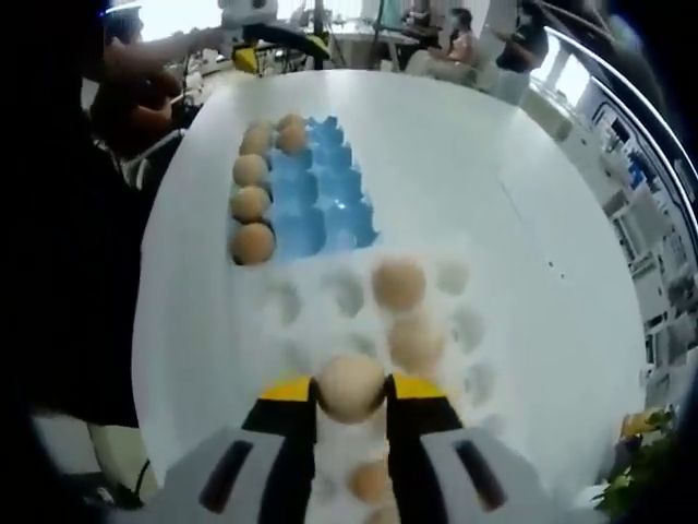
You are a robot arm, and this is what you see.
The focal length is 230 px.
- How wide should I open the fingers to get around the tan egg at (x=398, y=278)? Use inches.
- About 1.7 in.
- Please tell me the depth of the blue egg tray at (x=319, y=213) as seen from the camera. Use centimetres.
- About 20.8 cm.
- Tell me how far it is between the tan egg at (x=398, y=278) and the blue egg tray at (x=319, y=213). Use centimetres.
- About 9.6 cm.
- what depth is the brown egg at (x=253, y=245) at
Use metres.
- About 0.180 m.
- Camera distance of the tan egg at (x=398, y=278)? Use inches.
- About 6.9 in.
